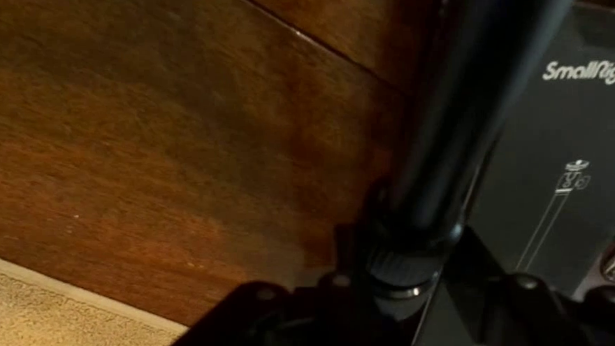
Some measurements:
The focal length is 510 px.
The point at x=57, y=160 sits 24.1 centimeters from the camera.
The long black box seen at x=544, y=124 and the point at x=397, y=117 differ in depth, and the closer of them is the long black box seen at x=544, y=124.
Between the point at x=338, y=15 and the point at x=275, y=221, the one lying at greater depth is the point at x=275, y=221.
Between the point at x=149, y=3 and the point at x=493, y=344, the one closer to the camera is the point at x=493, y=344.
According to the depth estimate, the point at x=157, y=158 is 25.1 centimeters from the camera.
